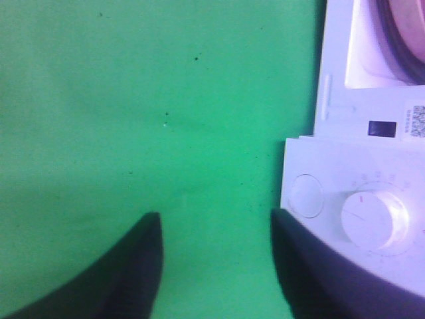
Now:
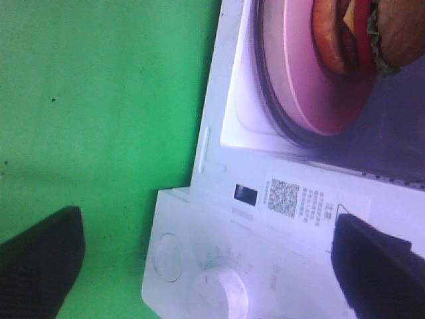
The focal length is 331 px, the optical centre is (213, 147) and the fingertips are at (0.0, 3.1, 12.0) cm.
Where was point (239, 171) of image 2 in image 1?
[371, 108]
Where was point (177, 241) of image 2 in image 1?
[315, 179]
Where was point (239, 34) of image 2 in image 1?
out of view
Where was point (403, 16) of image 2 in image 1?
out of view
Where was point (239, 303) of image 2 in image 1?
[400, 216]
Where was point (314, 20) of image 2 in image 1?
out of view
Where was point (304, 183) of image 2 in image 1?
out of view
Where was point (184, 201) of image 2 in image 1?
[317, 141]
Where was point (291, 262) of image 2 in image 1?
out of view
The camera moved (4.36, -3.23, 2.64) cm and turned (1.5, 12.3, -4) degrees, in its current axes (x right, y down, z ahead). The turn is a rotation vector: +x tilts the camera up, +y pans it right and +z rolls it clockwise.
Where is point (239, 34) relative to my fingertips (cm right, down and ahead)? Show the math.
Match in image 1: out of view, so can't triangulate
Depth ≈ 23.8 cm
Right of the camera = (x - centre x) * depth / focal length = (239 - 213) * 23.8 / 331 = 1.9 cm
Down from the camera = (y - centre y) * depth / focal length = (34 - 147) * 23.8 / 331 = -8.1 cm
From the fingertips = (right, down, depth) - fingertips = (1.9, -8.1, 23.8) - (0.0, 3.1, 12.0) = (1.9, -11.2, 11.8) cm
Is that point where the fingertips would close? no
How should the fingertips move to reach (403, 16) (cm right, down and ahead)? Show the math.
Match in image 1: out of view, so can't triangulate
Depth ≈ 27.0 cm
Right of the camera ≈ 15.3 cm
Down from the camera ≈ -10.5 cm
From the fingertips = (right, down, depth) - fingertips = (15.3, -10.5, 27.0) - (0.0, 3.1, 12.0) = (15.3, -13.6, 15.0) cm
Is that point where the fingertips would close? no
